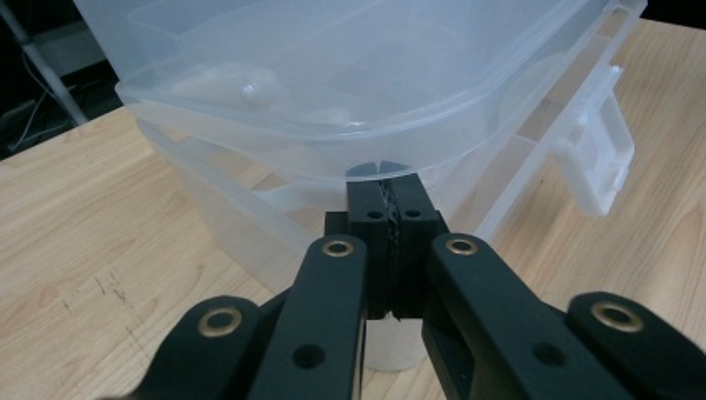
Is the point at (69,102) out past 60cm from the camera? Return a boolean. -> true
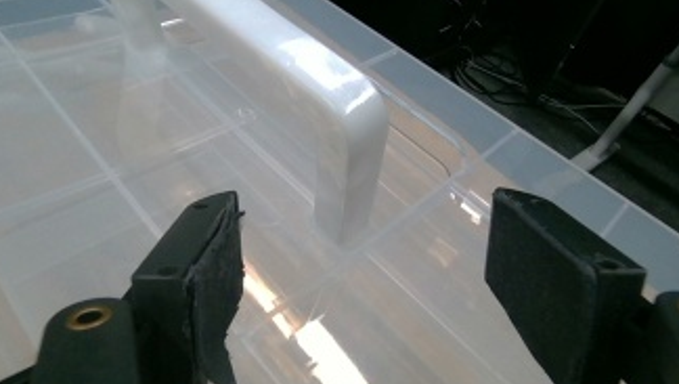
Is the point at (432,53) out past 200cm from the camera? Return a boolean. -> false
